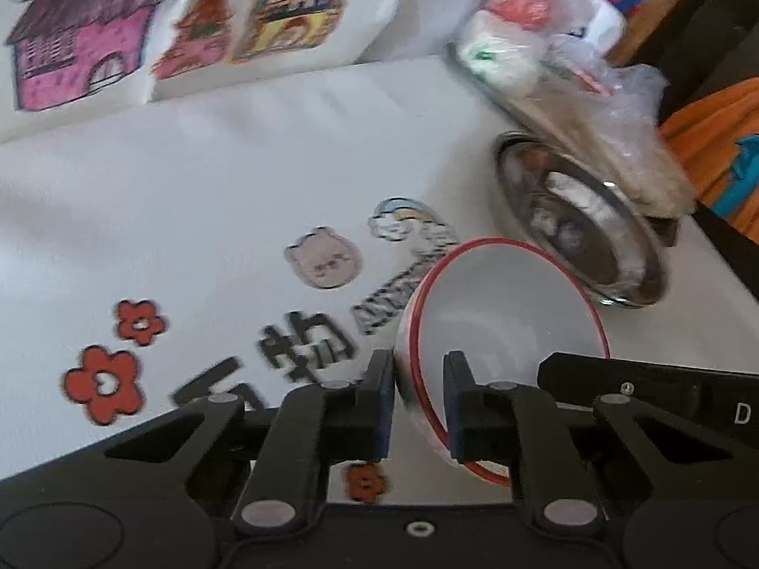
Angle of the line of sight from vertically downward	45 degrees
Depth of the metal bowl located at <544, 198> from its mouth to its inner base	0.024 metres
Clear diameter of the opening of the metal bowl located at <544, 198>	0.145 metres
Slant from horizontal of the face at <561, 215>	8 degrees
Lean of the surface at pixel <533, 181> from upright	63 degrees
